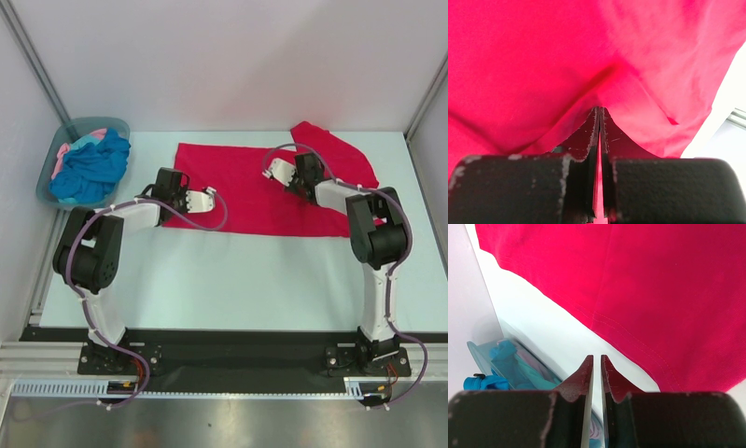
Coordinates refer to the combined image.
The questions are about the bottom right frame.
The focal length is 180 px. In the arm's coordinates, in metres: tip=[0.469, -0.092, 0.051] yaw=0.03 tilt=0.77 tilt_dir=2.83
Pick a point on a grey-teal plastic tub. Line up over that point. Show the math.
Grey-teal plastic tub: pixel (476, 352)
Where the gripper would land: (618, 342)
Gap right in the image ≈ -0.319 m
Gap up in the image ≈ -0.156 m
Image right, in the arm's axes = (cos(yaw), sin(yaw)) = (cos(0.03), sin(0.03)) = (1.000, 0.030)
Image up, in the arm's axes = (-sin(yaw), cos(yaw)) = (-0.030, 1.000)
Move = gap right × image right + gap up × image up = -0.319 × (1.000, 0.030) + (-0.156) × (-0.030, 1.000) = (-0.314, -0.166) m
New position = tip + move = (0.469, -0.092) + (-0.314, -0.166) = (0.155, -0.258) m
Length of the move = √((-0.314)² + (-0.166)²) = 0.355 m
Lined up already (within 0.02 m)? 0.355 ≥ 0.02, so no
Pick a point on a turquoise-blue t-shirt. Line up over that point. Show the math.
Turquoise-blue t-shirt: pixel (504, 359)
Where the gripper would land: (618, 342)
Gap right in the image ≈ -0.220 m
Gap up in the image ≈ -0.129 m
Image right, in the arm's axes = (cos(yaw), sin(yaw)) = (cos(0.03), sin(0.03)) = (1.000, 0.030)
Image up, in the arm's axes = (-sin(yaw), cos(yaw)) = (-0.030, 1.000)
Move = gap right × image right + gap up × image up = -0.220 × (1.000, 0.030) + (-0.129) × (-0.030, 1.000) = (-0.216, -0.136) m
New position = tip + move = (0.469, -0.092) + (-0.216, -0.136) = (0.253, -0.228) m
Length of the move = √((-0.216)² + (-0.136)²) = 0.255 m
Lined up already (within 0.02 m)? 0.255 ≥ 0.02, so no
